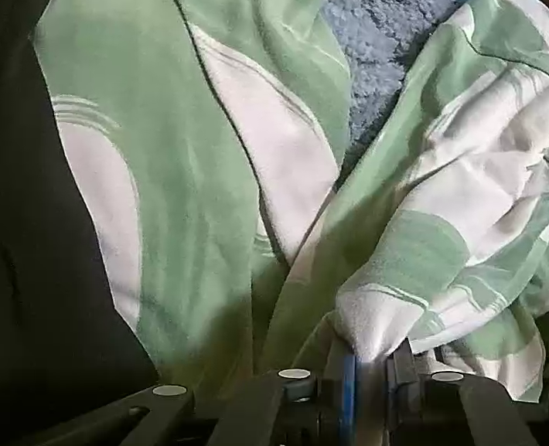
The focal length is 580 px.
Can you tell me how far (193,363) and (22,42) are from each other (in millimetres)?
135

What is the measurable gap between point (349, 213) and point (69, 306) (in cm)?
11.3

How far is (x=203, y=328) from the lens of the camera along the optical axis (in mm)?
216

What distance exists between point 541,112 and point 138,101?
185mm

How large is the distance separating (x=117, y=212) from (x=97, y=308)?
35mm

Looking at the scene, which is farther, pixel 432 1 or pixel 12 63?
pixel 432 1

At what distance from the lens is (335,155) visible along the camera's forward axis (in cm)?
24.7

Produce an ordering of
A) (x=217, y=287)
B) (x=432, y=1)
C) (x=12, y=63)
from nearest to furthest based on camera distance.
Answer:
1. (x=12, y=63)
2. (x=217, y=287)
3. (x=432, y=1)

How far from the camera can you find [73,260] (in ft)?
0.64

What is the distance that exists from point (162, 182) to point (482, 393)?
147mm

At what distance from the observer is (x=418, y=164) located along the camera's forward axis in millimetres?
237

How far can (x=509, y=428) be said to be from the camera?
3.06 inches

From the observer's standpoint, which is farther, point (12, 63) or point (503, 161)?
point (503, 161)

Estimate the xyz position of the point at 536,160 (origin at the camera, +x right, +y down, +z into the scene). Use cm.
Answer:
(11.9, -2.9, 24.4)

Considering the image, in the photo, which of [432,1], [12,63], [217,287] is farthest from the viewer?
[432,1]

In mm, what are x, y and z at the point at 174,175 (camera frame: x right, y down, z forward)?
(-37, -17, 210)

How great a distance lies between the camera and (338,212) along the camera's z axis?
0.23 metres

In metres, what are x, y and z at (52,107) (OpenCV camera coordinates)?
(-0.080, -0.040, 0.193)

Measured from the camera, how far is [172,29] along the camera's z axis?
0.21 meters

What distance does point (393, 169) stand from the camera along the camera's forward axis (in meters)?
0.24

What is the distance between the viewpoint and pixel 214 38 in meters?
0.21

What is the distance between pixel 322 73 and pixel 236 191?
6.1 cm

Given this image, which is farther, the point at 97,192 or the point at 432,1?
the point at 432,1
